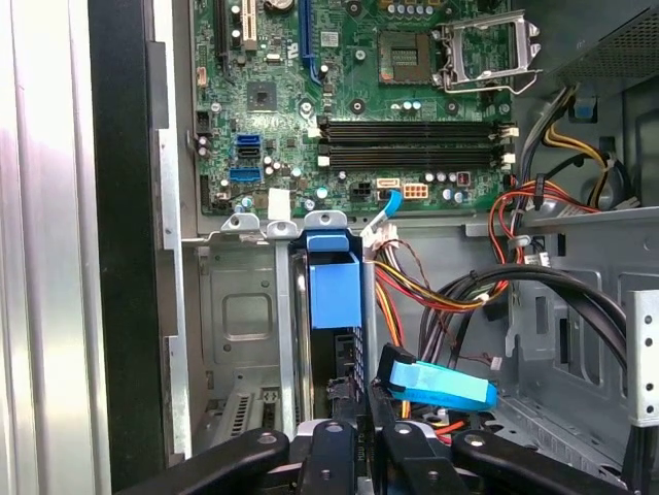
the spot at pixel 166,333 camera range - 15.1 cm
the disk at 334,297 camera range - 17.1 cm
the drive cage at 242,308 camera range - 32.3 cm
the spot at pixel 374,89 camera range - 32.0 cm
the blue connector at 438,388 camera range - 17.3 cm
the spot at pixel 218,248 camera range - 32.0 cm
